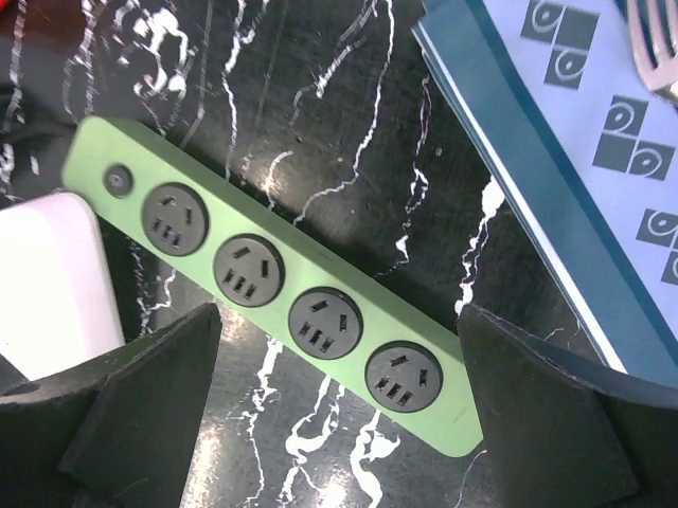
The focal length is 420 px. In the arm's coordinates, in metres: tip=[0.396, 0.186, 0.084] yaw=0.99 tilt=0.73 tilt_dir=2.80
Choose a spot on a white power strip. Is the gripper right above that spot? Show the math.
White power strip: pixel (59, 320)
Spot straight below the gripper: (361, 281)
Error right in the picture ≈ -0.156 m
Error up in the picture ≈ -0.022 m
Picture right, in the arm's axes = (cos(yaw), sin(yaw)) = (cos(0.99), sin(0.99)) = (0.549, 0.836)
Picture up, in the arm's axes = (-sin(yaw), cos(yaw)) = (-0.836, 0.549)
Move = error right · picture right + error up · picture up = -0.156 · (0.549, 0.836) + (-0.022) · (-0.836, 0.549) = (-0.067, -0.142) m
New position = tip + move = (0.396, 0.186) + (-0.067, -0.142) = (0.329, 0.044) m
Length of the move = √((-0.067)² + (-0.142)²) = 0.157 m
Lined up (within 0.02 m)? 0.157 ≥ 0.02, so no
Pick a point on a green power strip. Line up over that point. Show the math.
Green power strip: pixel (104, 143)
Spot straight below the gripper: (361, 281)
Error right in the picture ≈ -0.128 m
Error up in the picture ≈ 0.067 m
Picture right, in the arm's axes = (cos(yaw), sin(yaw)) = (cos(0.99), sin(0.99)) = (0.549, 0.836)
Picture up, in the arm's axes = (-sin(yaw), cos(yaw)) = (-0.836, 0.549)
Move = error right · picture right + error up · picture up = -0.128 · (0.549, 0.836) + 0.067 · (-0.836, 0.549) = (-0.126, -0.070) m
New position = tip + move = (0.396, 0.186) + (-0.126, -0.070) = (0.270, 0.116) m
Length of the move = √((-0.126)² + (-0.070)²) = 0.144 m
Lined up to begin with (within 0.02 m)? 0.144 ≥ 0.02, so no
